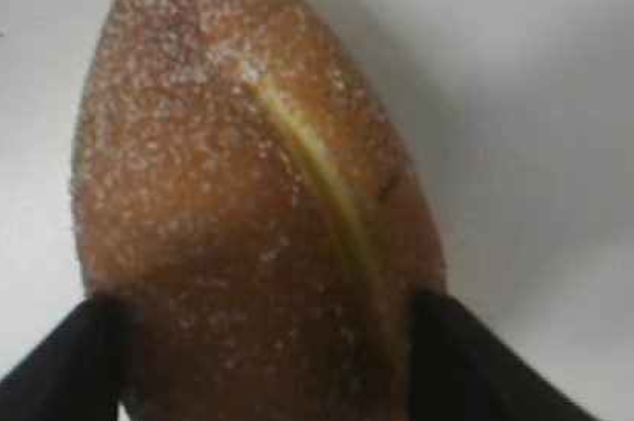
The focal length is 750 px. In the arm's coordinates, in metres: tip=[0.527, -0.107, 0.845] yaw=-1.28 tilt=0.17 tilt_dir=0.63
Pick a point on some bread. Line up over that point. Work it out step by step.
Bread: at (254, 238)
Going straight down, the gripper lands at: (263, 351)
Gap right in the picture ~ -0.001 m
Gap up in the picture ~ 0.021 m
Picture right, in the arm's axes = (cos(yaw), sin(yaw)) = (cos(-1.28), sin(-1.28)) = (0.287, -0.958)
Picture up, in the arm's axes = (-sin(yaw), cos(yaw)) = (0.958, 0.287)
Move = gap right * picture right + gap up * picture up = -0.001 * (0.287, -0.958) + 0.021 * (0.958, 0.287) = (0.020, 0.007) m
Goal = tip + move = (0.527, -0.107) + (0.020, 0.007) = (0.547, -0.100) m
Distance to move = sqrt(0.020**2 + 0.007**2) = 0.021 m
Lined up already (within 0.02 m)? 0.021 >= 0.02, so no
